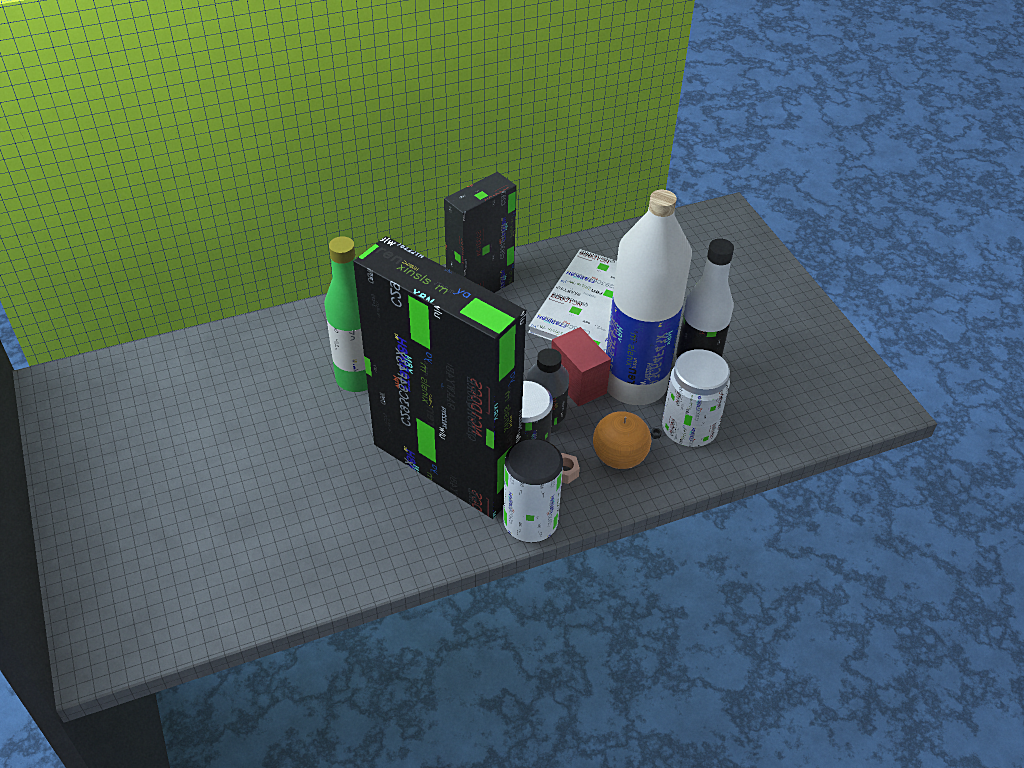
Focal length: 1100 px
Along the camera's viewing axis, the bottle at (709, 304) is 1.4 m out.
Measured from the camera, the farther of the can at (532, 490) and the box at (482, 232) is the box.
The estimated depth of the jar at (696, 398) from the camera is 1.3 m.
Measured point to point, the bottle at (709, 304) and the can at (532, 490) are 0.3 m apart.
